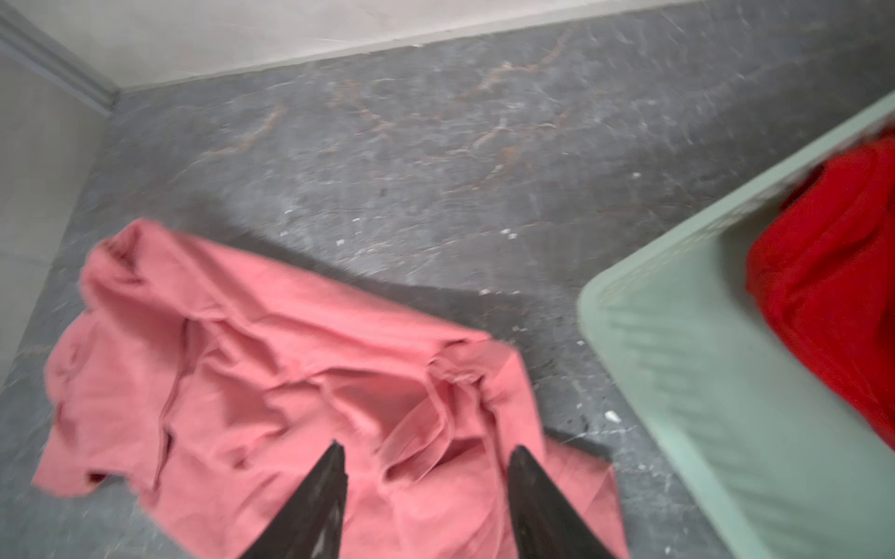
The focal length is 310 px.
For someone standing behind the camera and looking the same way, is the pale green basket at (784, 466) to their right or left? right
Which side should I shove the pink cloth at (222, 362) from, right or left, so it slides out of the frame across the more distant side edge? left
